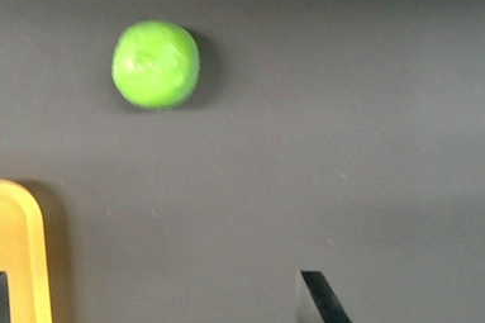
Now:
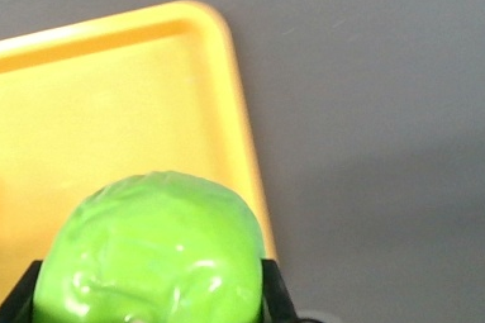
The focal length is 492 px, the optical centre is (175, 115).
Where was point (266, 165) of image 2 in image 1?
out of view
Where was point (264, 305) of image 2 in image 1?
on the gripper
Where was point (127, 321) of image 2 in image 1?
out of view
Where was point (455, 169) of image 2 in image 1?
out of view
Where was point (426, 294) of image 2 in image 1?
out of view
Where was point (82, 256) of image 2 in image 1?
out of view
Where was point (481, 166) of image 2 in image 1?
out of view
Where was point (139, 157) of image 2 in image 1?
out of view
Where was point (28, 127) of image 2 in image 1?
out of view
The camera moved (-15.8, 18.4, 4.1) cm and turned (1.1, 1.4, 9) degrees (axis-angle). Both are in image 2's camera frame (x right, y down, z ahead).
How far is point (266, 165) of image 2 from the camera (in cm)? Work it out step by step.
Same point in image 1: out of view, so can't triangulate
Estimated depth ≈ 42.1 cm
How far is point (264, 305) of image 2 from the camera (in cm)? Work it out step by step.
Same point in image 1: it moves with the camera, so can't triangulate
Estimated depth ≈ 13.5 cm
